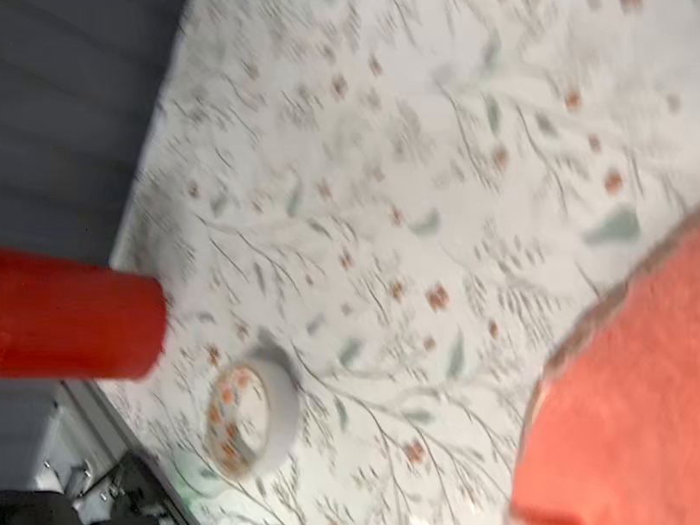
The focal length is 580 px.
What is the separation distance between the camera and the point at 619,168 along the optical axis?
306mm

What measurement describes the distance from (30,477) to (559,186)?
761 millimetres

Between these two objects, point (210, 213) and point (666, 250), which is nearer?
point (666, 250)

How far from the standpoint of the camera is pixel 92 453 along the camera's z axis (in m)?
0.68

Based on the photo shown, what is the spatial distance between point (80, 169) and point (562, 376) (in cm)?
62.4

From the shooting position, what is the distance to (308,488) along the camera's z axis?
434mm

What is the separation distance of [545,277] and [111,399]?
0.53 m

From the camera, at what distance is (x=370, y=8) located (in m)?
0.48

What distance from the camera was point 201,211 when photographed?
23.74 inches

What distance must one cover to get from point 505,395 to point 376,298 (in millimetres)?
125

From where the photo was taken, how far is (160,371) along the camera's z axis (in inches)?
24.01

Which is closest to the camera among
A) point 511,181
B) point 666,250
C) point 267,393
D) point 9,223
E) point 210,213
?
point 666,250

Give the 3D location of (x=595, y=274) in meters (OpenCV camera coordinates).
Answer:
(0.136, 0.006, 0.305)

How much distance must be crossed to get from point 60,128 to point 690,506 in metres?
0.69

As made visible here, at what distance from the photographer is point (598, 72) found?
326 millimetres

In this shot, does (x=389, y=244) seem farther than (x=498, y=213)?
Yes

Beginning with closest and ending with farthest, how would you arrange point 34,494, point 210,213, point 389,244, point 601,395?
1. point 601,395
2. point 389,244
3. point 34,494
4. point 210,213

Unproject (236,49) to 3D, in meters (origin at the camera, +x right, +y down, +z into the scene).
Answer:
(-0.104, -0.191, 0.607)

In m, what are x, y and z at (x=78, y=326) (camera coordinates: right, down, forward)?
(-0.240, 0.057, 0.564)

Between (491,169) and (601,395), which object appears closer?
(601,395)

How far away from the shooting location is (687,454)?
0.21 meters

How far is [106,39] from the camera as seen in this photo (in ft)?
2.25

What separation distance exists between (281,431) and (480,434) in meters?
0.17
